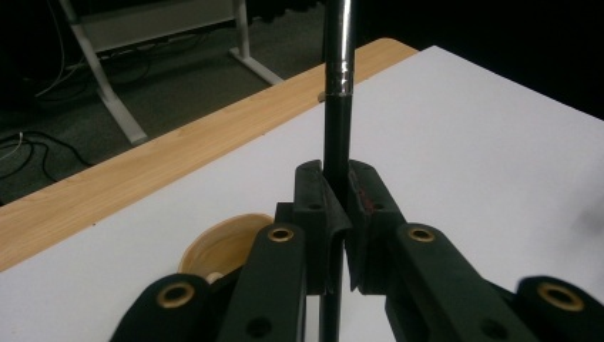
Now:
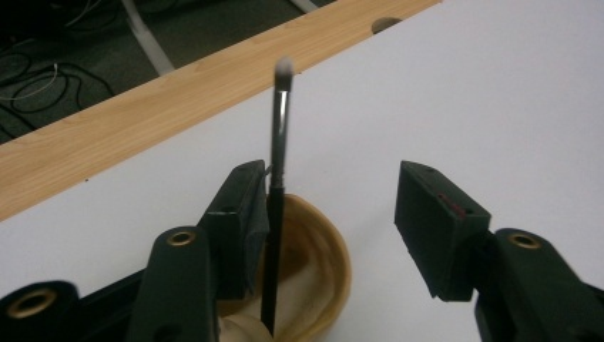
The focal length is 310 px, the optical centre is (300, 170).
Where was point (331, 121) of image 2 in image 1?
[289, 169]
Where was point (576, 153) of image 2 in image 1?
[466, 182]
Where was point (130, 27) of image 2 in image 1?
[100, 97]
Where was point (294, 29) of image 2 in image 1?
[257, 100]
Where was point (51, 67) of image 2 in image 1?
[17, 136]
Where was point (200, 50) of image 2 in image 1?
[168, 115]
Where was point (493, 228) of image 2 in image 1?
hidden
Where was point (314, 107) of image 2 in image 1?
[276, 159]
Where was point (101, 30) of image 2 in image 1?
[71, 100]
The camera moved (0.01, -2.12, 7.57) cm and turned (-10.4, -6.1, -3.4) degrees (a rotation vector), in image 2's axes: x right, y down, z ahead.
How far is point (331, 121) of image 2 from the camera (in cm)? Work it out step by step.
Match in image 1: (289, 169)
Lens distortion: small
Without the rotation = (289, 169) rotated by (10.4, 6.1, 3.4) degrees = (324, 112)
Parallax in y = 112 − 121 = -9 px, too small to triangulate
Depth ≈ 26.3 cm
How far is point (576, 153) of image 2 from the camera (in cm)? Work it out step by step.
Match in image 1: (466, 182)
Lens distortion: small
Without the rotation = (466, 182) rotated by (10.4, 6.1, 3.4) degrees = (513, 136)
Parallax in x = 513 − 576 = -63 px
Pixels from centre = 513 − 300 = 213 px
Depth = (focal length × move right − pixels from centre × move ahead) ÷ parallax = (310 × 0.01 − 213 × 7.57) ÷ (-63) = (3.1 − 1612.41) ÷ (-63) = -1609.31 ÷ (-63) = 25.5 cm
